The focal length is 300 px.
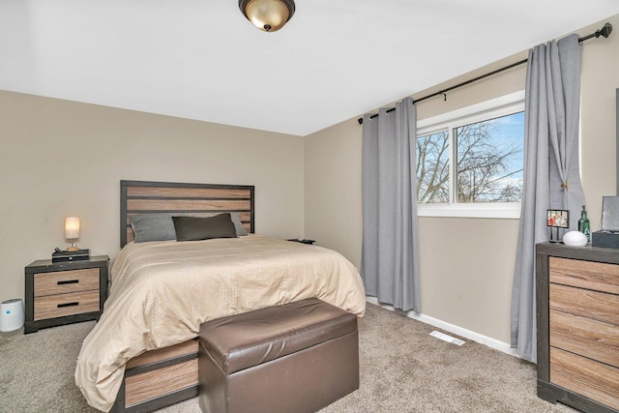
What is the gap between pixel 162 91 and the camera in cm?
308

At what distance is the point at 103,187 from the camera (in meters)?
3.50

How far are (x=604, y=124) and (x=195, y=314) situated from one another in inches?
111

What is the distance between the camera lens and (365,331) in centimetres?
277

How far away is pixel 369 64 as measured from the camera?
8.27ft

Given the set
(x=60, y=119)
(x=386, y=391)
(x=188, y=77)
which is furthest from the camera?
(x=60, y=119)

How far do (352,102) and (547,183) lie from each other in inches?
80.5

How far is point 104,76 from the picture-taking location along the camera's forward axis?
2729mm

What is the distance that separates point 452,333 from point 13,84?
4848 mm

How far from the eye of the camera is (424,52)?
234cm

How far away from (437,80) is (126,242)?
3.83 meters

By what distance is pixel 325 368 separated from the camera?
1.71 meters

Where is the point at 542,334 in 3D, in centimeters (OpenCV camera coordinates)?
(141, 77, 181)

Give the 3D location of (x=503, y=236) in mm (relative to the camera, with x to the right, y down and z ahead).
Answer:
(1573, 243, 2420)

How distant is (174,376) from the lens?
177 cm

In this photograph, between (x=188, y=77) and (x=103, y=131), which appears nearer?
(x=188, y=77)

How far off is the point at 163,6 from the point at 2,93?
2.62 m

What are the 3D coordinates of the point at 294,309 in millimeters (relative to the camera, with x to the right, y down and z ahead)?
(-101, 688, 2002)

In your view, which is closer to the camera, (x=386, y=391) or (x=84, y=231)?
(x=386, y=391)

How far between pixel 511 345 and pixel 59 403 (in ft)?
9.85

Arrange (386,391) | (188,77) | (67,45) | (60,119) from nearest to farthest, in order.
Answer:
1. (386,391)
2. (67,45)
3. (188,77)
4. (60,119)

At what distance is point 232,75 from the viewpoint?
2.73 metres
